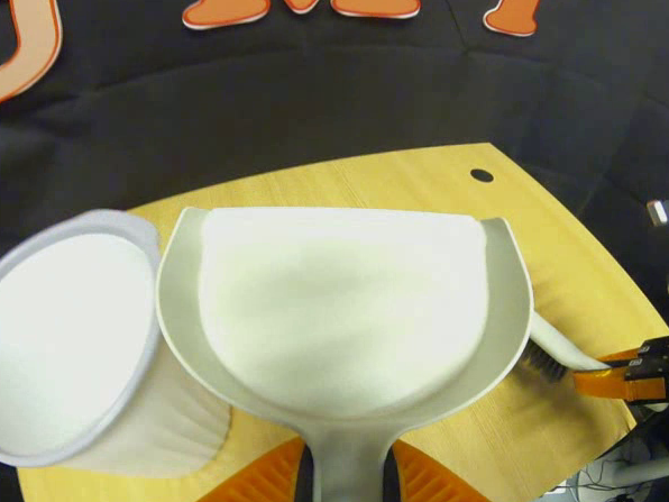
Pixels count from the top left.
- Which is the far one, the spot at pixel (x=592, y=242) or the spot at pixel (x=396, y=334)?
- The spot at pixel (x=592, y=242).
- Which is the far one, the dustpan seen at (x=342, y=311) or the spot at pixel (x=608, y=208)?
- The spot at pixel (x=608, y=208).
- Which is the far one, the spot at pixel (x=89, y=190) or the spot at pixel (x=641, y=386)?
- The spot at pixel (x=89, y=190).
- Which is the far one, the spot at pixel (x=573, y=281) or the spot at pixel (x=251, y=489)?
- The spot at pixel (x=573, y=281).
- Now find how far the spot at pixel (x=89, y=190) is from the dustpan seen at (x=342, y=311).
- About 42.1 centimeters.
